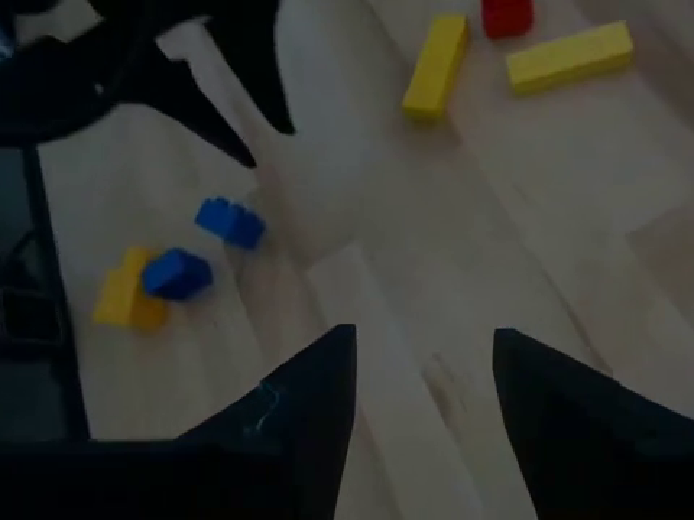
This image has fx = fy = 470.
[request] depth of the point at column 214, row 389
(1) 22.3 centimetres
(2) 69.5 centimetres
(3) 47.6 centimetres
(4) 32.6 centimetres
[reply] 4
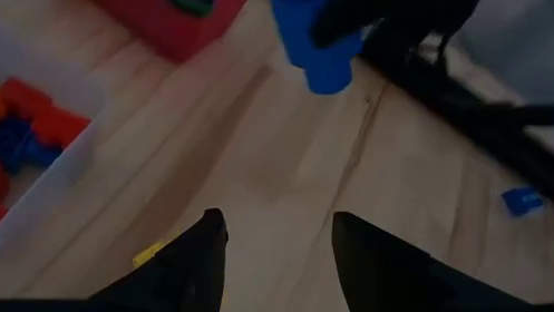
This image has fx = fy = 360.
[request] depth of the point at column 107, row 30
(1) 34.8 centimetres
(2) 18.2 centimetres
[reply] 1
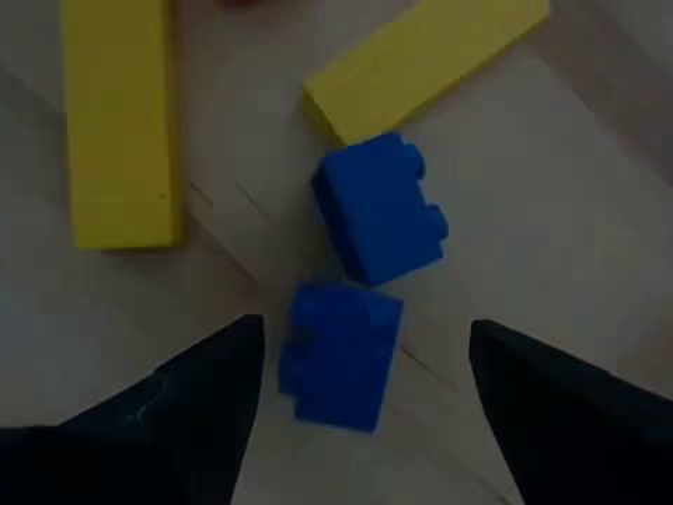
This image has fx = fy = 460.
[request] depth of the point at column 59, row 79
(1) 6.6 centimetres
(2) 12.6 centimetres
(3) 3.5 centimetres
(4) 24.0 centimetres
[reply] 2
